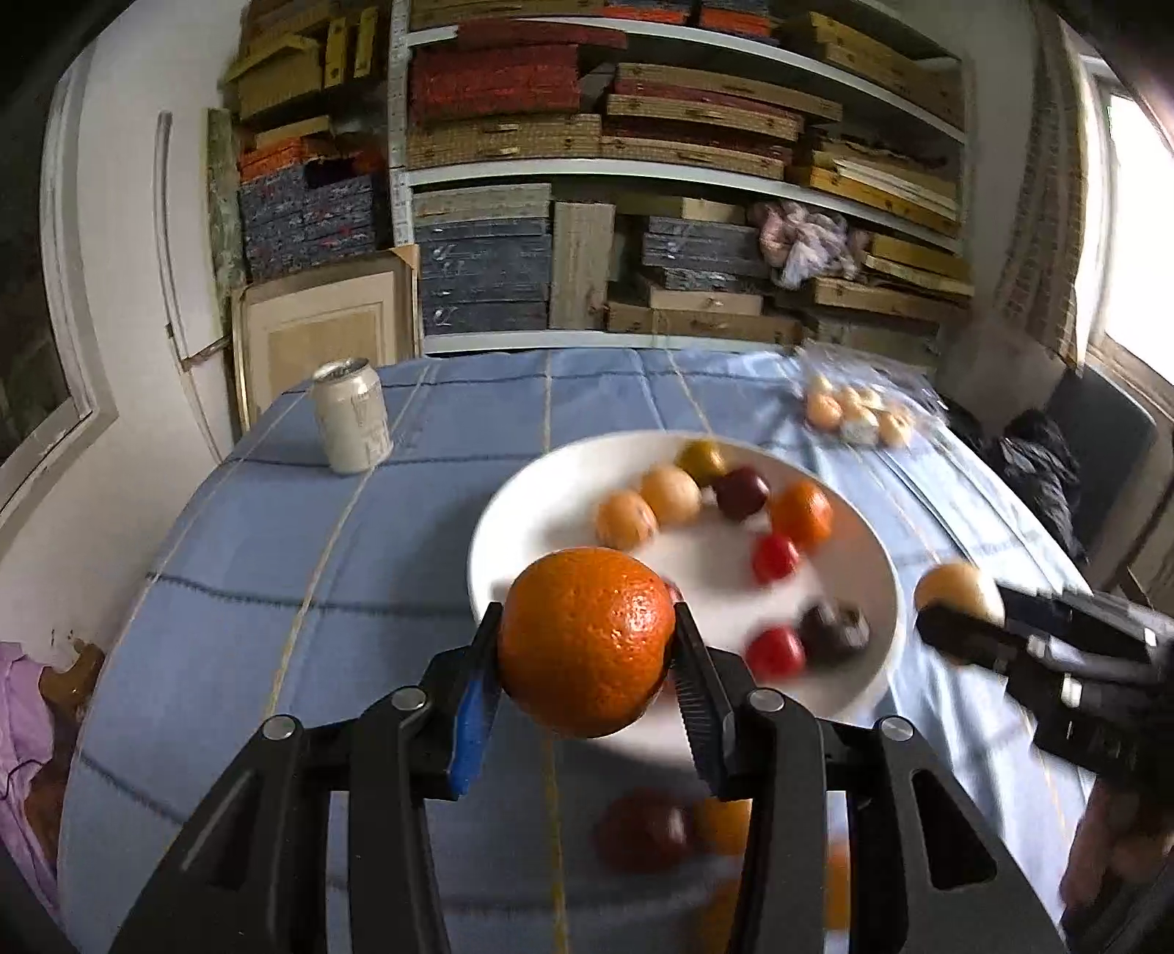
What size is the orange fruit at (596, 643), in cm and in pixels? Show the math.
Physical size ≈ 3.8 cm
Edge pixels: (500, 624), (665, 658)
Apparent size = √((665 - 500)² + (658 - 624)²) = 168 px
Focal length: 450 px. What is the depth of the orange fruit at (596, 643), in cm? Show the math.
Depth = focal length · physical size / apparent size = 450 · 3.8 / 168 = 10.2 cm
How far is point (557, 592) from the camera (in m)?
0.097
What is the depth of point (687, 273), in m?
1.161
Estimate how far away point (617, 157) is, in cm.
94.5
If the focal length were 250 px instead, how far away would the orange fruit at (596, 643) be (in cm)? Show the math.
Depth = focal length · physical size / apparent size = 250 · 3.8 / 168 = 5.7 cm
